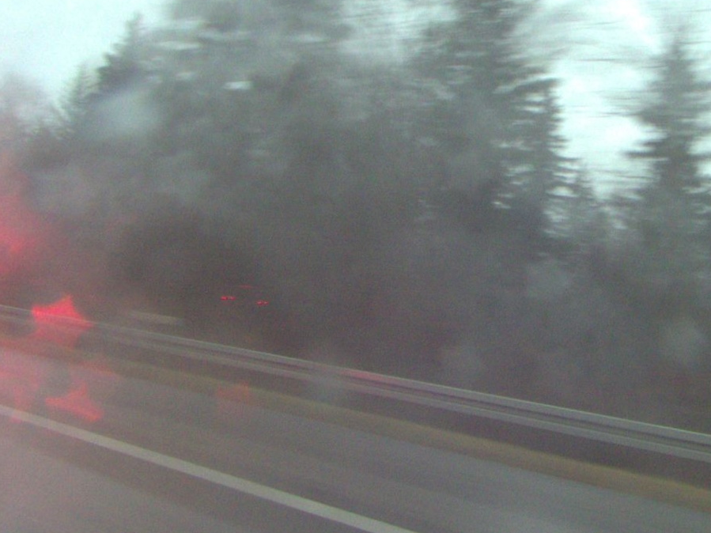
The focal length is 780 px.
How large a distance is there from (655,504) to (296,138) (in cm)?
1284

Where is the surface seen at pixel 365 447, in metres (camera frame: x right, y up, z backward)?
(0.13, -2.13, -9.45)

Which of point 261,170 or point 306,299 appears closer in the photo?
point 261,170

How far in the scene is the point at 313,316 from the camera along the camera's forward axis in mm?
21591

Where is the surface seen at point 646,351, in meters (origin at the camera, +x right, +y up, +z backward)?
(21.57, -6.01, -55.47)

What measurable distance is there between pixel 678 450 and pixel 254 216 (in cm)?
1328

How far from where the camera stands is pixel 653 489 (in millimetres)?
8570

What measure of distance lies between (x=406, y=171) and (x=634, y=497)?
14111 millimetres

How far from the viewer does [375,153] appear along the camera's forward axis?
19.9 metres

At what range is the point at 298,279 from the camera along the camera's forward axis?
19929mm

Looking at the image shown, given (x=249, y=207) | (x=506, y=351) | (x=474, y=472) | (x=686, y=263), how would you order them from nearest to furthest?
1. (x=474, y=472)
2. (x=249, y=207)
3. (x=686, y=263)
4. (x=506, y=351)

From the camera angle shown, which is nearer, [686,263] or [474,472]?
[474,472]

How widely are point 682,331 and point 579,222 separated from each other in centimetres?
971

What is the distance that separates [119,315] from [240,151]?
8.31 m

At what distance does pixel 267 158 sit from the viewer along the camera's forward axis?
19.2 m

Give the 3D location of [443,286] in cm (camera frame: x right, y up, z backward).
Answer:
(388, -83, -3409)

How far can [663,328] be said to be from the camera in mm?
36516

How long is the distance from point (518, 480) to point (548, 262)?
88.8 ft

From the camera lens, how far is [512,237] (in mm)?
34291

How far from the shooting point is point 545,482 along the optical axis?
8751 mm

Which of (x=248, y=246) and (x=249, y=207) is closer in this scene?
(x=249, y=207)

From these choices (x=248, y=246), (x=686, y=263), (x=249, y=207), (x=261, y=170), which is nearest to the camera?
(x=261, y=170)

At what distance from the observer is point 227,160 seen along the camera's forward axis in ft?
68.3
